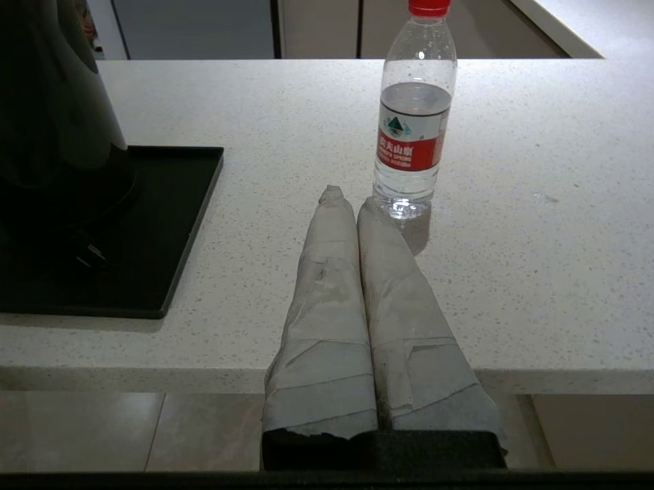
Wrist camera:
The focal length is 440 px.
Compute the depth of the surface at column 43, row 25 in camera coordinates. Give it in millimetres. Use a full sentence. In camera coordinates, the surface at column 43, row 25 has a depth of 330 mm.
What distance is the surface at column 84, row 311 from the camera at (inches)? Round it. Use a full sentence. The range from the camera to the surface at column 84, row 311 is 14 in.
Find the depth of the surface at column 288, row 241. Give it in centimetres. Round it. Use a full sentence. From the viewpoint of this photo, the surface at column 288, row 241 is 43 cm away.
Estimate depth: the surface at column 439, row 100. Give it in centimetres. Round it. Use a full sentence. Measured from the camera, the surface at column 439, row 100 is 37 cm away.
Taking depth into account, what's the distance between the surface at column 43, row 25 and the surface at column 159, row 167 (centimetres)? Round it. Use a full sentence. Measured in 3D, the distance from the surface at column 43, row 25 to the surface at column 159, row 167 is 19 cm.
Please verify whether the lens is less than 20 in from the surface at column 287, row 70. no
